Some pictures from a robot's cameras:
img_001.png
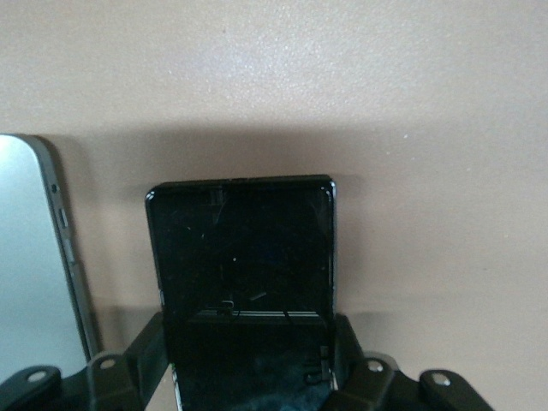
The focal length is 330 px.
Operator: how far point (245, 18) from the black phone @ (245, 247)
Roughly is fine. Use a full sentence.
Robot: The black phone @ (245, 247) lies at a distance from point (245, 18) of about 83 millimetres.
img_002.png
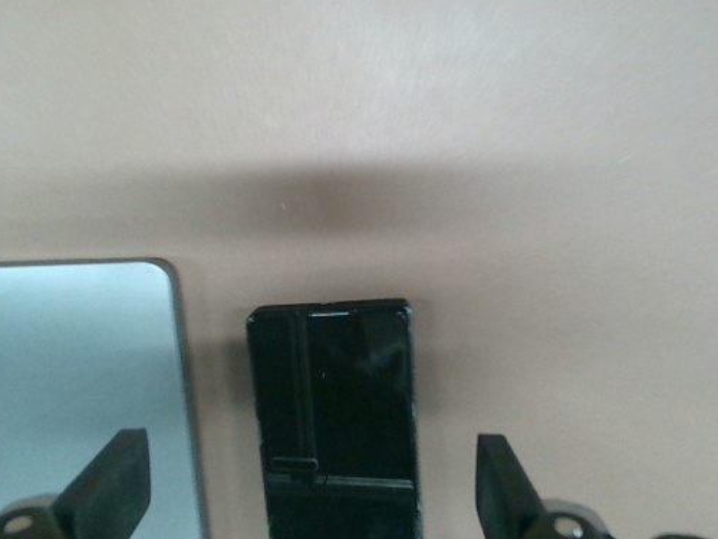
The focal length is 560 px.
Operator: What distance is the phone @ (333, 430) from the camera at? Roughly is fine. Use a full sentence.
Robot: The phone @ (333, 430) has a depth from the camera of 245 millimetres.
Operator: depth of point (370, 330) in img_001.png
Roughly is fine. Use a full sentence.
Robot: The z-distance from the camera to point (370, 330) in img_001.png is 149 millimetres.
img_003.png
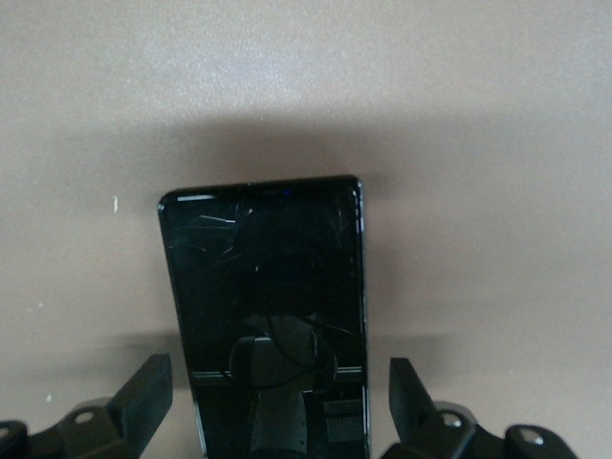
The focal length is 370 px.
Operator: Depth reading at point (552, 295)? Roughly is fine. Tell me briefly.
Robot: Point (552, 295) appears at a camera distance of 153 millimetres.
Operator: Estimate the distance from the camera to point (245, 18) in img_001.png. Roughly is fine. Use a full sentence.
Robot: From where the picture was taken, point (245, 18) in img_001.png is about 118 millimetres away.
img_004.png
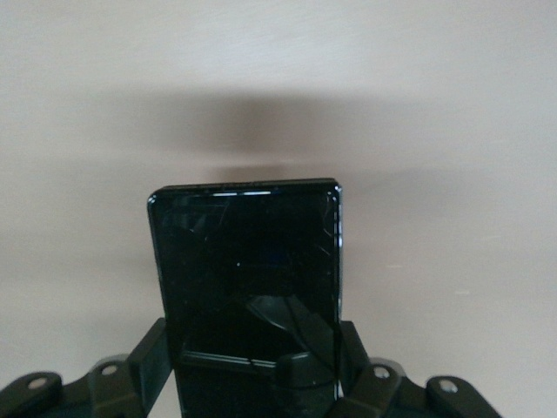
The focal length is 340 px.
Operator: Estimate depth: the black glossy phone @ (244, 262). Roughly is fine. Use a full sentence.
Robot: The picture puts the black glossy phone @ (244, 262) at a depth of 127 millimetres.
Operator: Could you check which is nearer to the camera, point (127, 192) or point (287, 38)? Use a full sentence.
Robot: Of point (127, 192) and point (287, 38), the shallower in depth is point (287, 38).
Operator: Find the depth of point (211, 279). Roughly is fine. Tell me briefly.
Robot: The camera sees point (211, 279) at a depth of 129 millimetres.
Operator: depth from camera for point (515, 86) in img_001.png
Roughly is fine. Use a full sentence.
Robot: The estimated depth of point (515, 86) in img_001.png from the camera is 122 millimetres.
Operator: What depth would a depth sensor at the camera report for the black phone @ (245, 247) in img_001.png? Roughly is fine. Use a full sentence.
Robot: From the lens, the black phone @ (245, 247) in img_001.png is about 125 millimetres away.
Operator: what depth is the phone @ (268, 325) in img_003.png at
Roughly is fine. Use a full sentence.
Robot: The estimated depth of the phone @ (268, 325) in img_003.png from the camera is 134 millimetres.
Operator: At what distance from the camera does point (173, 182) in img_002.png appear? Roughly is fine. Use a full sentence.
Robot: As far as I can tell, point (173, 182) in img_002.png is 236 millimetres from the camera.
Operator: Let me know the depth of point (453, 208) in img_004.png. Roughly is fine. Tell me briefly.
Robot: The depth at point (453, 208) in img_004.png is 212 millimetres.
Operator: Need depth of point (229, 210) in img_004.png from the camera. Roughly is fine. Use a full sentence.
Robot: As far as I can tell, point (229, 210) in img_004.png is 122 millimetres from the camera.
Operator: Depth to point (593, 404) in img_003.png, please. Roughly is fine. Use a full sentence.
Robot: In camera coordinates, point (593, 404) in img_003.png has a depth of 169 millimetres.
